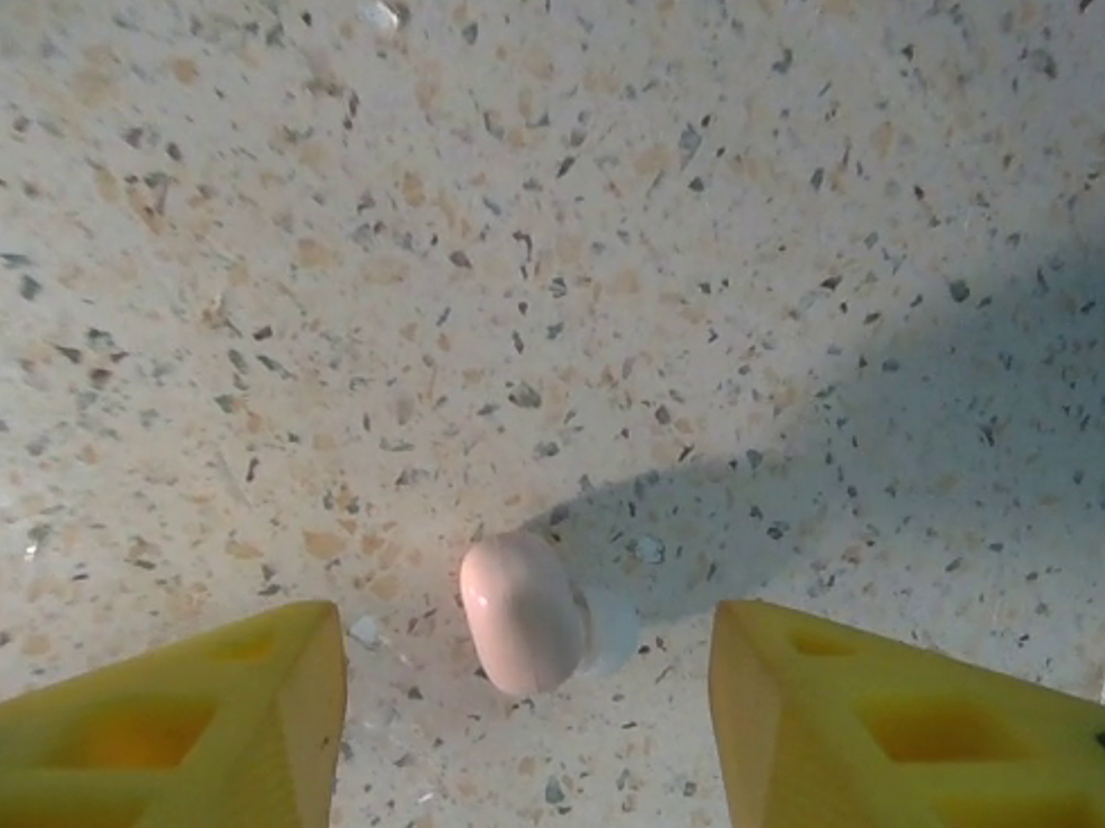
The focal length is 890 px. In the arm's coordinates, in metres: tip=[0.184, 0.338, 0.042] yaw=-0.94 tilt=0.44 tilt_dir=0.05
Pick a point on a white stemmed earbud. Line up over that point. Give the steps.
White stemmed earbud: at (544, 628)
Where the gripper would land: (490, 584)
Offset right in the image ≈ 0.006 m
Offset up in the image ≈ -0.006 m
Image right, in the arm's axes = (cos(yaw), sin(yaw)) = (cos(-0.94), sin(-0.94)) = (0.590, -0.808)
Image up, in the arm's axes = (-sin(yaw), cos(yaw)) = (0.808, 0.590)
Move = offset right × image right + offset up × image up = 0.006 × (0.590, -0.808) + (-0.006) × (0.808, 0.590) = (-0.001, -0.008) m
New position = tip + move = (0.184, 0.338) + (-0.001, -0.008) = (0.183, 0.330) m
Distance to move = √((-0.001)² + (-0.008)²) = 0.008 m
Lined up to begin with (within 0.02 m)? 0.008 < 0.02, so yes
